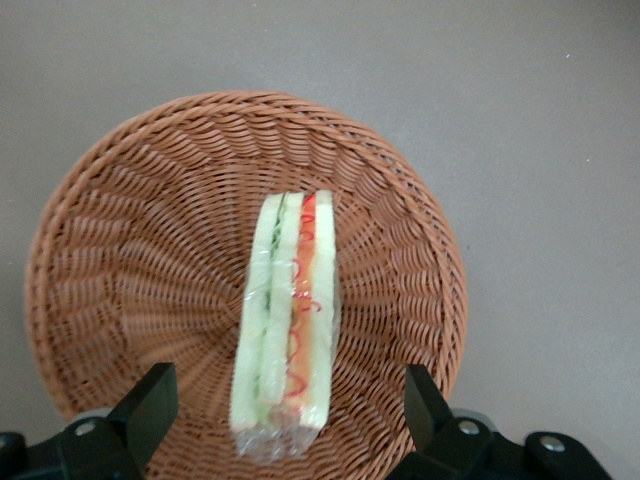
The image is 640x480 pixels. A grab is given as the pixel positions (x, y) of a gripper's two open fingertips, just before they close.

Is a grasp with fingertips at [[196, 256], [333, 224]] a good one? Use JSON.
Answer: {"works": false, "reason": "slips"}

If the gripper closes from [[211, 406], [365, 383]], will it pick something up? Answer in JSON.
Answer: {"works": true}

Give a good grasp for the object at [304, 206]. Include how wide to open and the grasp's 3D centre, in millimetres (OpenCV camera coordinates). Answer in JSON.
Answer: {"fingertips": [[218, 346], [350, 389]], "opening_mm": 74, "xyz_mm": [-20, 66, 208]}

